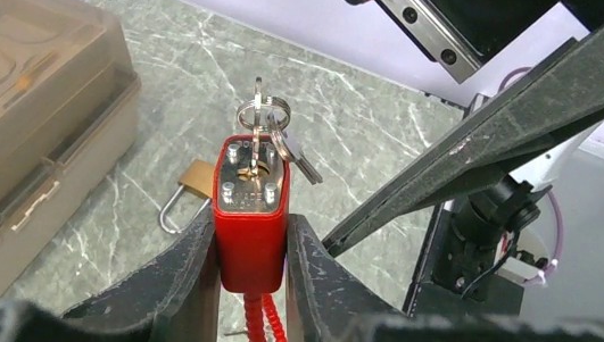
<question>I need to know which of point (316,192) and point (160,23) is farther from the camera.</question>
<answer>point (160,23)</answer>
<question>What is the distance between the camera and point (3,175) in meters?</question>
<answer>0.471 m</answer>
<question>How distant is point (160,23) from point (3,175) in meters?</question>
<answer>0.479 m</answer>
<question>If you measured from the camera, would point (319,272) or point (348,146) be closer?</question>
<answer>point (319,272)</answer>
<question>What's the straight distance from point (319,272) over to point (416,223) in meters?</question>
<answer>0.607 m</answer>
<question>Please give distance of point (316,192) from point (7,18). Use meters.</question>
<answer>0.429 m</answer>
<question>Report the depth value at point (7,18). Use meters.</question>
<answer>0.515 m</answer>
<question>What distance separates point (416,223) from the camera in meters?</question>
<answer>0.681 m</answer>
